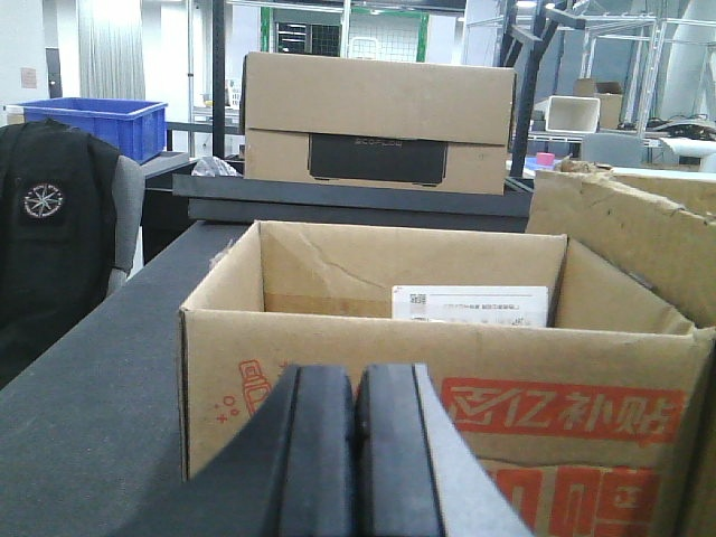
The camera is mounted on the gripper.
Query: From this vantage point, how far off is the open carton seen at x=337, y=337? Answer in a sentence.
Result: That's 22.8 cm.
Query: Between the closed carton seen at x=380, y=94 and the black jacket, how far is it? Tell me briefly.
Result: Close to 69.9 cm.
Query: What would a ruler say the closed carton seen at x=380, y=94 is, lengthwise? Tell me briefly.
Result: 47.7 cm, roughly.
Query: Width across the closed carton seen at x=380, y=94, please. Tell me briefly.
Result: The closed carton seen at x=380, y=94: about 21.0 cm.
